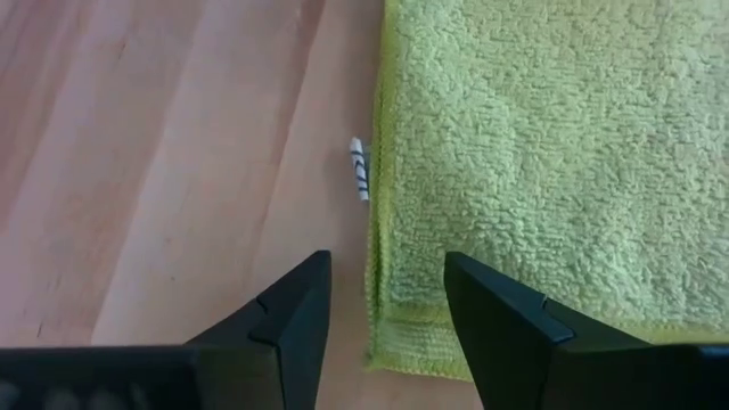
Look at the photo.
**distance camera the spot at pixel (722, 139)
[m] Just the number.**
0.125

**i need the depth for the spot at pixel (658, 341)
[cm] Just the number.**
10.9

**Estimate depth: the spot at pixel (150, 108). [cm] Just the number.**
13.5

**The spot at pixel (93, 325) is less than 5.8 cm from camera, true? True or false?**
False.

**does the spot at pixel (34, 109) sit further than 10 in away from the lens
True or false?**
False.

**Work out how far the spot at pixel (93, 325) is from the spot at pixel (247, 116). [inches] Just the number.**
3.4

